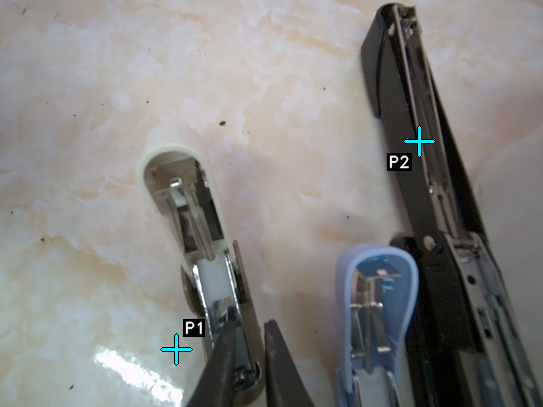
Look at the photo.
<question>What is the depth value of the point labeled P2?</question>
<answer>The depth of the point labeled P2 is 4.9 inches.</answer>
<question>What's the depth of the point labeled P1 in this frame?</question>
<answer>The distance from the camera to the point labeled P1 is 4.2 inches.</answer>
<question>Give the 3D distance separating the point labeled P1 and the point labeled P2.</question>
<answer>Measured in 3D, the distance from the point labeled P1 to the point labeled P2 is 6.1 inches.</answer>
